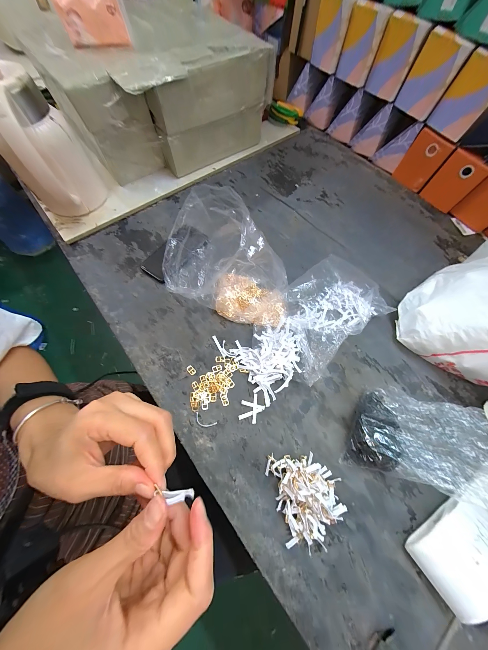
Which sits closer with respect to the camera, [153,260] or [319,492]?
[319,492]

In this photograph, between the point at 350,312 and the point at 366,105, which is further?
the point at 366,105

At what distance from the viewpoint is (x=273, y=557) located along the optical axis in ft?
0.98

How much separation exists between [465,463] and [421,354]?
0.20 metres

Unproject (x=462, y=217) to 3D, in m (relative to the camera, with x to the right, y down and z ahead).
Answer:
(0.598, -0.294, 0.572)

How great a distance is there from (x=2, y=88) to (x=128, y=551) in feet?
2.24

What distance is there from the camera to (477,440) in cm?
29.6

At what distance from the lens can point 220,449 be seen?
35.3 cm

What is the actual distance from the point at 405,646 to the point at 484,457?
25.6 cm

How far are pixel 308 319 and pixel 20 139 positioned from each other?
610 mm

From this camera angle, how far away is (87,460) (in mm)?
155

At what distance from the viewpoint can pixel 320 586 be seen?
293 mm

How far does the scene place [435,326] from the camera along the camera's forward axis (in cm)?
39.1

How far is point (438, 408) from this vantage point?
33.5 cm

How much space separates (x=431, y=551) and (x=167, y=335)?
52.4cm

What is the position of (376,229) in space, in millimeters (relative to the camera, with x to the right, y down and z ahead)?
(356, -257, 559)

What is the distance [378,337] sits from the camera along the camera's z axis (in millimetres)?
446

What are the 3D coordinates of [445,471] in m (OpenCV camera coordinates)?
(0.280, 0.204, 0.290)

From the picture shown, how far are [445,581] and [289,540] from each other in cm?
19.6

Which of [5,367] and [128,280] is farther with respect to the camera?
[128,280]

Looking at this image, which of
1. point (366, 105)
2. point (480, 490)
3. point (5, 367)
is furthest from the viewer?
point (366, 105)

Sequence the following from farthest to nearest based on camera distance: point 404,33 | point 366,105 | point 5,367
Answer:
point 366,105 > point 404,33 > point 5,367

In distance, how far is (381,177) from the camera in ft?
2.10
